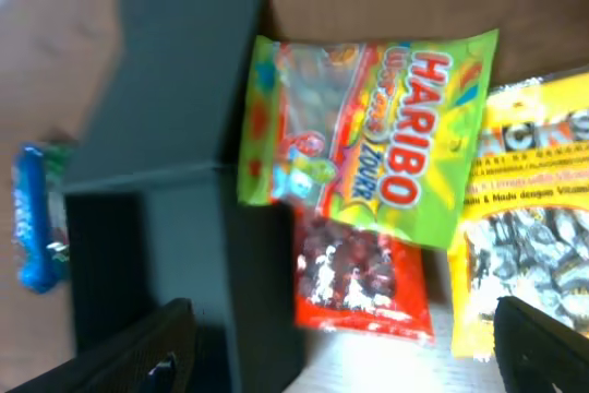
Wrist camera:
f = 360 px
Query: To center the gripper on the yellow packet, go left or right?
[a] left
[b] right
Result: [b] right
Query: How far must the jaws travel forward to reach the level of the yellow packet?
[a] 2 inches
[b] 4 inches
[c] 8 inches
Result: [b] 4 inches
